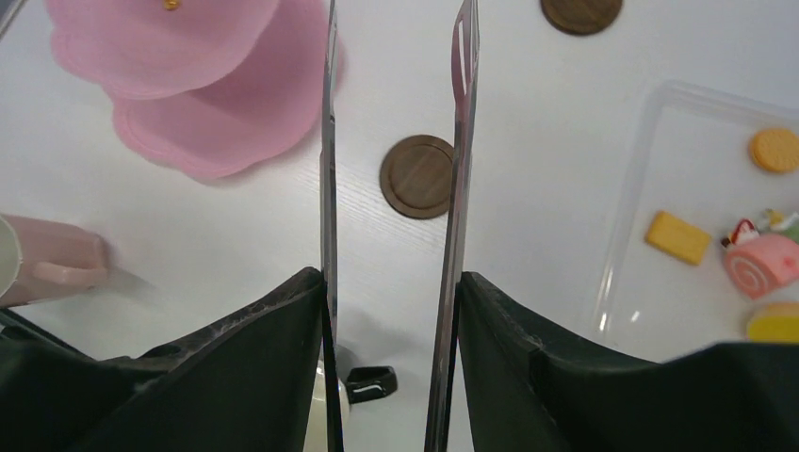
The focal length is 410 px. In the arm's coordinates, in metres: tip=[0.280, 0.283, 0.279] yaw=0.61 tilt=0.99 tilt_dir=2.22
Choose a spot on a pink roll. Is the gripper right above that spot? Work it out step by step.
Pink roll: at (761, 264)
Going straight down, the gripper lands at: (406, 273)
Gap right in the image ≈ 0.316 m
Gap up in the image ≈ 0.011 m
Image right, in the arm's axes = (cos(yaw), sin(yaw)) = (cos(0.61), sin(0.61)) = (0.820, 0.573)
Image up, in the arm's axes = (-sin(yaw), cos(yaw)) = (-0.573, 0.820)
Move = gap right × image right + gap up × image up = 0.316 × (0.820, 0.573) + 0.011 × (-0.573, 0.820) = (0.253, 0.190) m
New position = tip + move = (0.280, 0.283) + (0.253, 0.190) = (0.533, 0.473) m
Distance to move = √(0.253² + 0.190²) = 0.316 m
Lined up (within 0.02 m)? 0.316 ≥ 0.02, so no
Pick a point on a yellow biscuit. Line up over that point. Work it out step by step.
Yellow biscuit: at (678, 236)
Going straight down, the gripper lands at: (406, 273)
Gap right in the image ≈ 0.271 m
Gap up in the image ≈ 0.039 m
Image right, in the arm's axes = (cos(yaw), sin(yaw)) = (cos(0.61), sin(0.61)) = (0.820, 0.573)
Image up, in the arm's axes = (-sin(yaw), cos(yaw)) = (-0.573, 0.820)
Move = gap right × image right + gap up × image up = 0.271 × (0.820, 0.573) + 0.039 × (-0.573, 0.820) = (0.200, 0.187) m
New position = tip + move = (0.280, 0.283) + (0.200, 0.187) = (0.480, 0.470) m
Distance to move = √(0.200² + 0.187²) = 0.274 m
Lined up before moving (within 0.02 m)? 0.274 ≥ 0.02, so no
